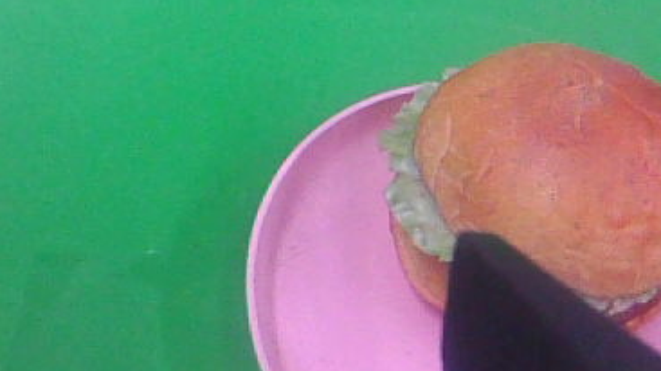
<question>How far forward of the tool tip is the burger located at x=552, y=177, along the tool axis in mm?</question>
<answer>164 mm</answer>
<question>Should you shift left or right to be lined up with the burger located at x=552, y=177?</question>
<answer>Right</answer>
<question>how much up/down does the arm need to go, in the end effector's frame, to face the pink plate located at x=335, y=339 straight on
Report lengths in mm.</question>
<answer>Down: 165 mm</answer>
<question>How far do I shift left or right to line up with the pink plate located at x=335, y=339 in mm?</question>
<answer>Right: 59 mm</answer>
<question>By how much should the gripper move forward to bring its tips level with the pink plate located at x=335, y=339 in mm?</question>
<answer>196 mm</answer>
